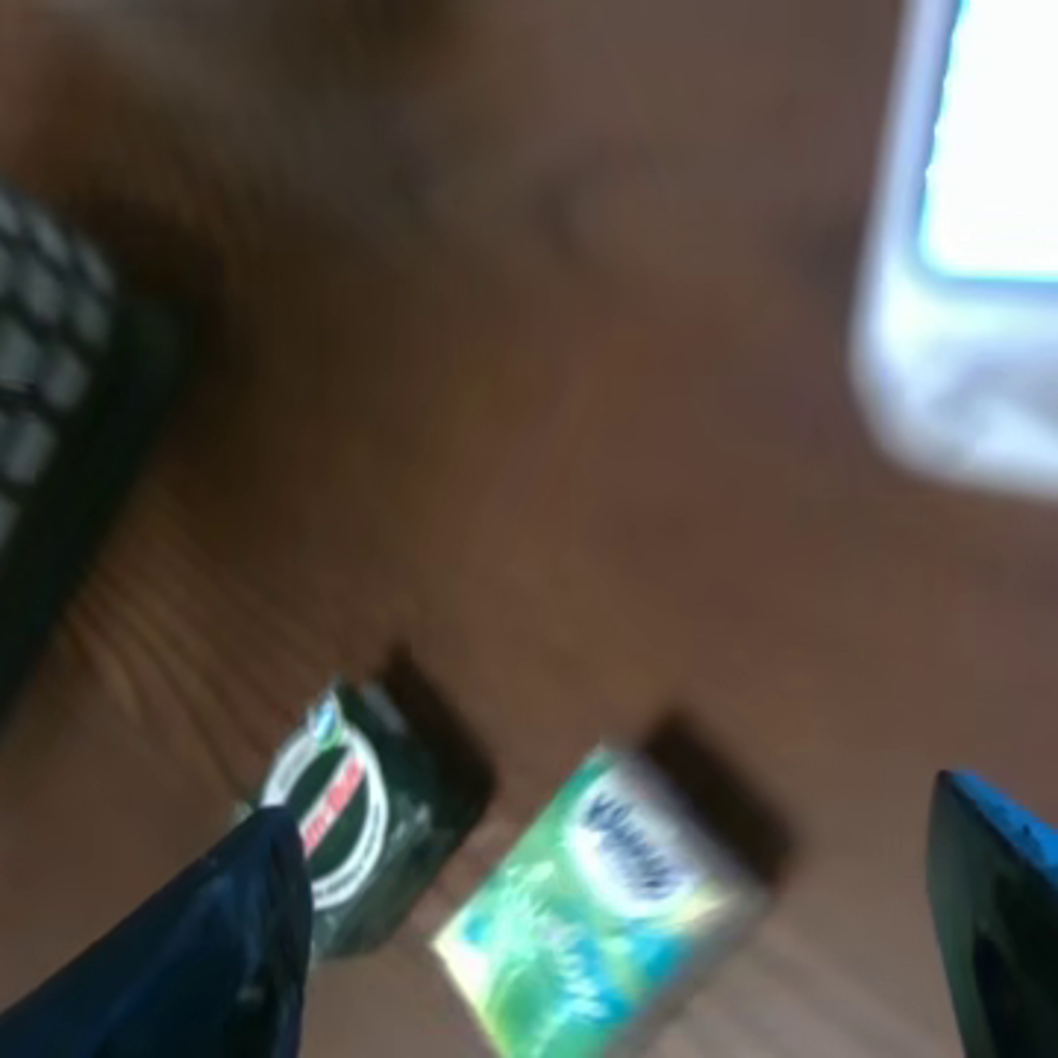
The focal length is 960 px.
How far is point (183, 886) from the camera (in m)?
0.074
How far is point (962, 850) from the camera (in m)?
0.087
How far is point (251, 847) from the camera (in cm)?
8.3
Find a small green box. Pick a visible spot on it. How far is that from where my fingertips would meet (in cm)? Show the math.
Where the fingertips would meet: pixel (588, 874), depth ≈ 9.5 cm
Small green box: pixel (615, 900), depth ≈ 22.9 cm
Ahead = object depth - fingertip depth = 22.9 - 9.5 = 13.4 cm
Right of the fingertips ≈ 0.6 cm
Down from the fingertips ≈ 5.6 cm
Straight-line distance = √(ahead² + right² + down²) = √(13.4² + 0.6² + 5.6²) = 14.5 cm
